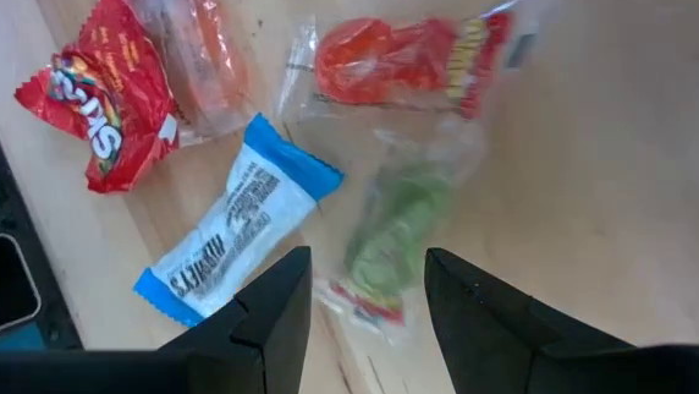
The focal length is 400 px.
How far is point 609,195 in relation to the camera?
0.106 metres

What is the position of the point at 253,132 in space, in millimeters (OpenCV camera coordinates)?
(-30, -20, 123)

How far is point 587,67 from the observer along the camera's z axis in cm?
10.4

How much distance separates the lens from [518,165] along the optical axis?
4.45 inches

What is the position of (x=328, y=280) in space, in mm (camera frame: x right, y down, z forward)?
(-8, 29, 139)

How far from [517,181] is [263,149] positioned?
7.6 centimetres

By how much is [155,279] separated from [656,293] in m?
0.160

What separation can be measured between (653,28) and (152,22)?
15.3cm

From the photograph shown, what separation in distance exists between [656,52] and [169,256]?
0.163 m

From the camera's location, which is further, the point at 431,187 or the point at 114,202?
the point at 114,202

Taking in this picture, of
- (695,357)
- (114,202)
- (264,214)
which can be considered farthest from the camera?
(114,202)

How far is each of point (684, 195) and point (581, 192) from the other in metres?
0.023

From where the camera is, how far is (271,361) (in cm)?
6.0

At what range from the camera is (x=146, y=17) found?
0.465 ft

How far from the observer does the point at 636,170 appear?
0.339 feet

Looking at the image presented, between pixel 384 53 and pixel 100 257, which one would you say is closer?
pixel 384 53

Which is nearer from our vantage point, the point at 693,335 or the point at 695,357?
the point at 695,357

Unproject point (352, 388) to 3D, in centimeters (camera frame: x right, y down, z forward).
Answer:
(0.1, 6.8, 14.1)

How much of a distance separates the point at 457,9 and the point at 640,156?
6.2 centimetres

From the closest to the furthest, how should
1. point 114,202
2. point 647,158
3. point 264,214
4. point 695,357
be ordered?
point 695,357 → point 647,158 → point 264,214 → point 114,202

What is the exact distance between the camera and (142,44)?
0.139 metres

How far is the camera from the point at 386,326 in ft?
0.437

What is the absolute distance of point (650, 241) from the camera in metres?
0.104
